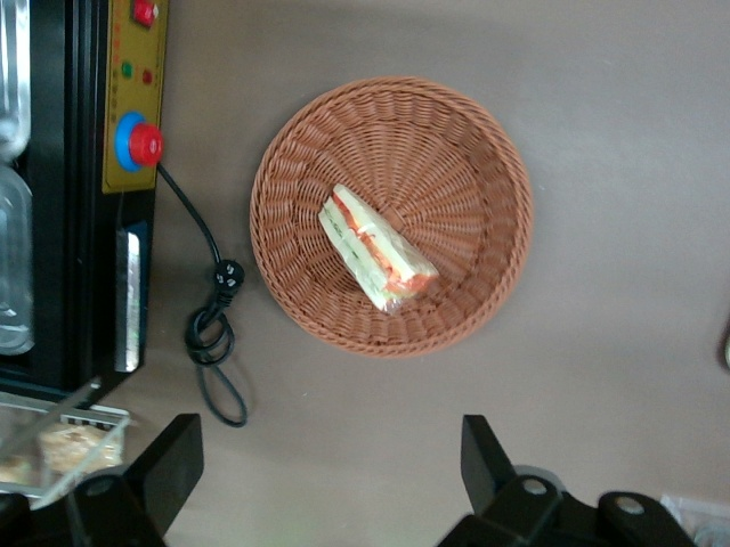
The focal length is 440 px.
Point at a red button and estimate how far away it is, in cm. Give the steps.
Pixel: (137, 146)
Edge pixels: (146, 122), (146, 166)
Span in the image = 166 - 122 = 44 px
Real span ~ 4.3 cm
Depth = focal length * real span / span in the image = 440 * 4.3 / 44 = 43.0 cm
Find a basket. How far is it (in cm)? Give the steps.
Pixel: (479, 149)
Edge pixels: (250, 224), (532, 209)
Span in the image = sqrt((532 - 250)**2 + (224 - 209)**2) = 282 px
Real span ~ 29.0 cm
Depth = focal length * real span / span in the image = 440 * 29.0 / 282 = 45.2 cm
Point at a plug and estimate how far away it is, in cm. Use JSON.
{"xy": [229, 276], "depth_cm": 51.3}
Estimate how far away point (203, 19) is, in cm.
46.9
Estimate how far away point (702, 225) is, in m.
0.497
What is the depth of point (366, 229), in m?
0.435
